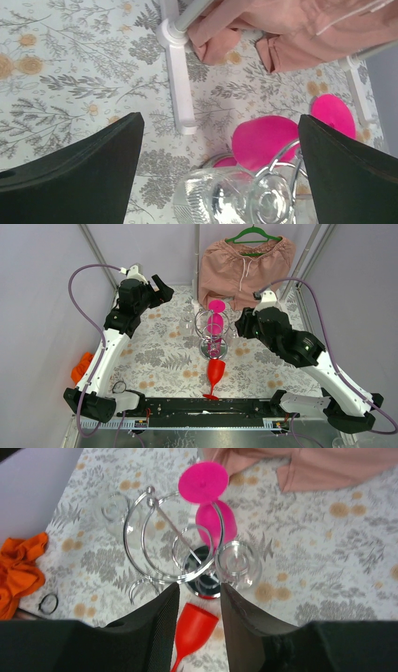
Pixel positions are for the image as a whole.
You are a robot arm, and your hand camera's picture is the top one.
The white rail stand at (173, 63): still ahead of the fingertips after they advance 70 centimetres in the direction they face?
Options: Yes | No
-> No
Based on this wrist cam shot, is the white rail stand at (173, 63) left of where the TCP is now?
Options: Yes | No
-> Yes
